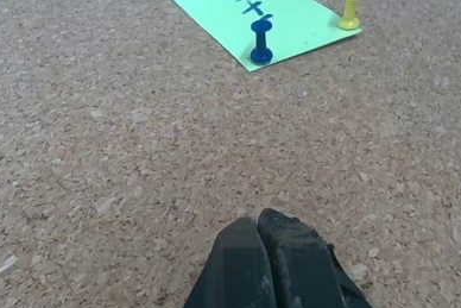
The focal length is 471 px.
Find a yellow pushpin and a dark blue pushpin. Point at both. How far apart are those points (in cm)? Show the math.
Yellow pushpin: pixel (351, 9), depth ≈ 17.0 cm
Dark blue pushpin: pixel (260, 41), depth ≈ 15.6 cm
Difference in the image plane ≈ 3.8 cm
Depth difference = 17.0 − 15.6 = 1.4 cm
Distance = √(difference in the image plane² + depth difference²) = √(3.8² + 1.4²) = 4.0 cm
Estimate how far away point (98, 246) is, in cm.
10.5
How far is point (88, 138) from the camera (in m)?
0.129
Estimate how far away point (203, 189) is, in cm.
11.8
